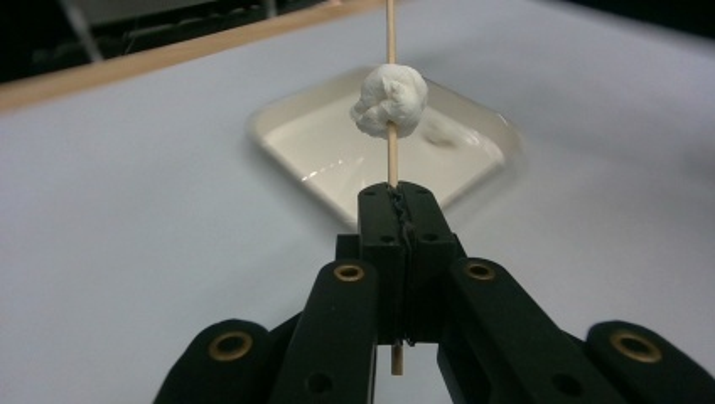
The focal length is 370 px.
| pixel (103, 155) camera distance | 25.1 cm |
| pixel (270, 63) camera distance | 35.3 cm |
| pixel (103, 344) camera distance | 16.1 cm |
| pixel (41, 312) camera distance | 17.1 cm |
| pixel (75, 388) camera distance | 14.9 cm |
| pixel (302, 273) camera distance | 19.1 cm |
